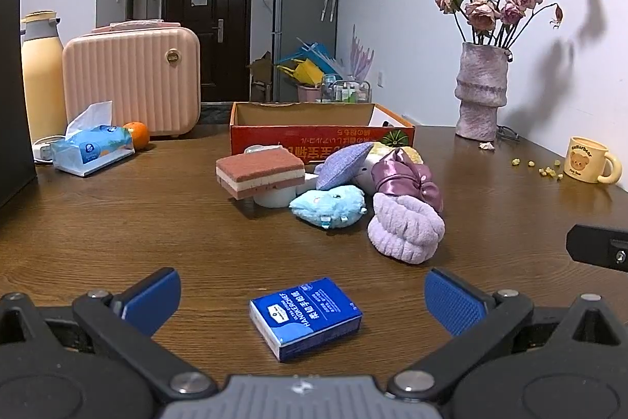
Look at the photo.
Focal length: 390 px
To lose sight of the pink case at (134,83) as quickly as possible by panning, which way should the camera go, left or right?
1. right 2. left
1
In a depth image where larger numbers mean farther from the camera, which would have the larger value, the orange at (137,134) or the blue plush at (329,206)?
1. the blue plush 2. the orange
2
To widen the gap between the pink layered sponge at (260,170) and the purple satin bow at (406,181) by nudging only the purple satin bow at (406,181), which side of the purple satin bow at (406,181) do you touch, left or right, in the camera's view?
1. right 2. left
2
Suppose someone mistakenly exchanged the positions of the yellow flask at (42,75) and the blue plush at (329,206). Would the blue plush at (329,206) end up on the left or right of the yellow flask at (42,75) from this camera's view?
1. right 2. left
2
If I put my fingers on the left side of the blue handkerchief pack at (306,317), from the camera's view, are they between the blue handkerchief pack at (306,317) and the yellow flask at (42,75)?
1. yes 2. no
1
Measuring in pixels up from the bottom edge of the photo, is the orange at (137,134) at a lesser height than the blue handkerchief pack at (306,317)?
1. no 2. yes
1
